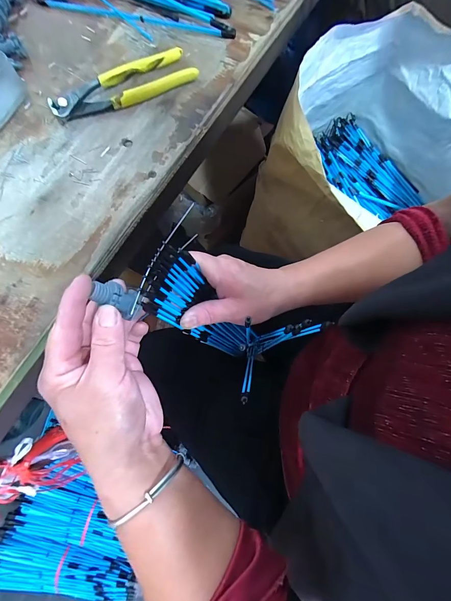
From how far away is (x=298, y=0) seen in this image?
40.3cm

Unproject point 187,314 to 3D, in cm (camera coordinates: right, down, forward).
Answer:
(-3.4, 1.2, 25.6)

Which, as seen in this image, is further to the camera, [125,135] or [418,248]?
[125,135]

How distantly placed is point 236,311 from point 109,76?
307 millimetres

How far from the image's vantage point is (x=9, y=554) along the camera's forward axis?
59.8 cm

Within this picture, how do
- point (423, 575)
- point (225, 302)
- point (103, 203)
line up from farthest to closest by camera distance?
point (103, 203)
point (225, 302)
point (423, 575)

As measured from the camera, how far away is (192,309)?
0.257 meters

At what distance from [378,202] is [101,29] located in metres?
0.573

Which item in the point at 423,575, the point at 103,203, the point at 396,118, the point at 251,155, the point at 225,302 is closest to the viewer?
the point at 423,575

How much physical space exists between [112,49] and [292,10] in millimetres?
254

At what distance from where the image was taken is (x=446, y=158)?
587 millimetres

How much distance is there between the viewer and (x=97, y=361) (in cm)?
18.5

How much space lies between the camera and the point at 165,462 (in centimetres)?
20.3

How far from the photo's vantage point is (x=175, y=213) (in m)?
0.961

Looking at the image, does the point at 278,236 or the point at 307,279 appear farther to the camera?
the point at 278,236

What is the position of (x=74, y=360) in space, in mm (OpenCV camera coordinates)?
(-101, 41, 194)

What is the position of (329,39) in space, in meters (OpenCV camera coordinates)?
(0.153, -0.385, 0.426)

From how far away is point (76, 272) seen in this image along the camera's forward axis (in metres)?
0.269

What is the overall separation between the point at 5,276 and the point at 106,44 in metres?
0.320

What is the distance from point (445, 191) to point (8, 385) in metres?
0.775

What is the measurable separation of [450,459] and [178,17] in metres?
0.534

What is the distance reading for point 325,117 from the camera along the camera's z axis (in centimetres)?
63.9

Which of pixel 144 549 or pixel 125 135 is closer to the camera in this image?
pixel 144 549
